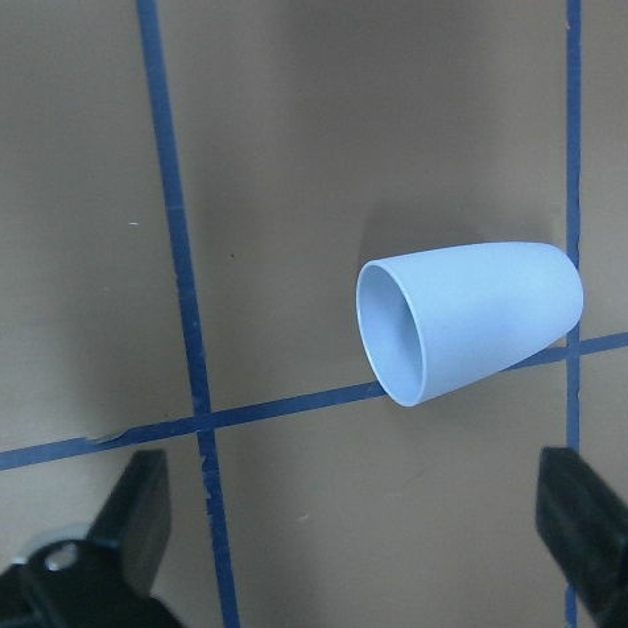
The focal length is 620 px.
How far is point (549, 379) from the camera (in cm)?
40.4
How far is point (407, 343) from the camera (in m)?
0.348
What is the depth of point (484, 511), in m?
0.412
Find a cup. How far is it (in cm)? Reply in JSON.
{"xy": [453, 315], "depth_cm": 28.8}
